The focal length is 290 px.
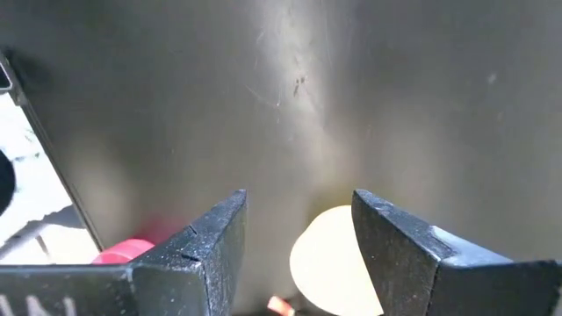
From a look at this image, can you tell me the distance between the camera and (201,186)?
0.35 m

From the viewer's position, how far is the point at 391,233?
0.08 metres

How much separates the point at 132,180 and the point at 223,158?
0.466 feet

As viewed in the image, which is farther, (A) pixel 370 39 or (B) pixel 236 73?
(B) pixel 236 73

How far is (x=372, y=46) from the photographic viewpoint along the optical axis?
0.836 ft

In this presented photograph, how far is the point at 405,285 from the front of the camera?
71 millimetres

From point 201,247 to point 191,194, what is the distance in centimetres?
31.0

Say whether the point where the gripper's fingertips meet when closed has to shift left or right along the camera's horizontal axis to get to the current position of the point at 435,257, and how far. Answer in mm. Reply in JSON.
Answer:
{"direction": "right", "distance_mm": 22}

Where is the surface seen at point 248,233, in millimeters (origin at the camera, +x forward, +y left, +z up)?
(356, 40, -95)

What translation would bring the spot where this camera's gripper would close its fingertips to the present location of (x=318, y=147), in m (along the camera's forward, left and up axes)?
(0.188, -0.029, 0.029)

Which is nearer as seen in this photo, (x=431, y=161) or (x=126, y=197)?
(x=431, y=161)

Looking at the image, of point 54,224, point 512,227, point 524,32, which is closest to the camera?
point 524,32

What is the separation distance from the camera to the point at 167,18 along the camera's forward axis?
295 mm

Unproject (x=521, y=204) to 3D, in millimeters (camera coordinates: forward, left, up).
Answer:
(265, -226, -44)

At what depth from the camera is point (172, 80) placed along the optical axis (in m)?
0.32

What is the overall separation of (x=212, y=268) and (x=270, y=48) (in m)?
0.25

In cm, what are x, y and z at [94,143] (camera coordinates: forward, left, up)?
(37.3, 24.6, 1.9)

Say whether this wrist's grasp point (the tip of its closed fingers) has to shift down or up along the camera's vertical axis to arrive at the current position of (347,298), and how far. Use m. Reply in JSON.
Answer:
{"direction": "down", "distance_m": 0.135}

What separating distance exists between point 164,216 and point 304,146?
0.717 feet

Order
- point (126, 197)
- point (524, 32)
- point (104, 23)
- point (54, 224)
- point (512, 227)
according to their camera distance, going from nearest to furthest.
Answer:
point (524, 32), point (512, 227), point (104, 23), point (126, 197), point (54, 224)

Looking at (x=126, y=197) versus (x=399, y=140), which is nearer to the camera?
(x=399, y=140)

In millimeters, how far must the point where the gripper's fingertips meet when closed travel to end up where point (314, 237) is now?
223

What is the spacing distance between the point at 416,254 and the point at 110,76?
1.230 ft

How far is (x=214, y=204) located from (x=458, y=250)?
32.0 cm

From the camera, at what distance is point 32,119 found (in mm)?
388

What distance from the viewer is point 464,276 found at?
0.168 feet

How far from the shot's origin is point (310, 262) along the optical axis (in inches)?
12.37
